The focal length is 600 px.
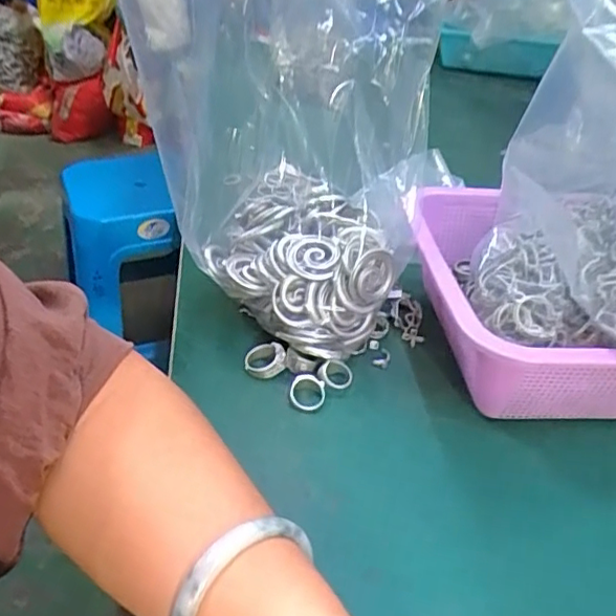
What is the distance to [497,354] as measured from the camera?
32.8cm

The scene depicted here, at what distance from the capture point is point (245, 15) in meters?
0.359

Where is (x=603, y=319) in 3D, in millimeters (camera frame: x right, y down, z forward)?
(168, 6, 341)

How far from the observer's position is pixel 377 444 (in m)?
0.372

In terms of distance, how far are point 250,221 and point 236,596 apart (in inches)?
12.65

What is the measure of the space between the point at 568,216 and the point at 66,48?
2320 mm

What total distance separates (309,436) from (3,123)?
8.136ft

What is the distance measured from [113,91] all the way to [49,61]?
306 mm

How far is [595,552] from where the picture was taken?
1.072 feet

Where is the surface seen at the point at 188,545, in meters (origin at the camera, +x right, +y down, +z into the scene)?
(-0.047, 0.093, 0.237)

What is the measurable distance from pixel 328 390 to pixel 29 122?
241.5cm

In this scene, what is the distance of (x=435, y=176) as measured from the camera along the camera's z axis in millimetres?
528

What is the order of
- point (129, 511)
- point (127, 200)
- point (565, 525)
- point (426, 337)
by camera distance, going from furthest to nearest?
point (127, 200) → point (426, 337) → point (565, 525) → point (129, 511)

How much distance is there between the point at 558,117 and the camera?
70.3 cm

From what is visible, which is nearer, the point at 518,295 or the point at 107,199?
the point at 518,295

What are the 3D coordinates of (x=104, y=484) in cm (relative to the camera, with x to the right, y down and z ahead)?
(-8.8, 7.6, 26.0)

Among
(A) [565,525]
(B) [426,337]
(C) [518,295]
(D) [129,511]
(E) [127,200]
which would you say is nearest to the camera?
(D) [129,511]

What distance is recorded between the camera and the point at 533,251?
0.398 meters

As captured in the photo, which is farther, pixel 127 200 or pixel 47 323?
pixel 127 200

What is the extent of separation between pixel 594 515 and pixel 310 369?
193mm

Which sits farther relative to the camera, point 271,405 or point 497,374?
point 271,405

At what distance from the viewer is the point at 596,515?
0.346 meters

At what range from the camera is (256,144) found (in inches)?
15.18
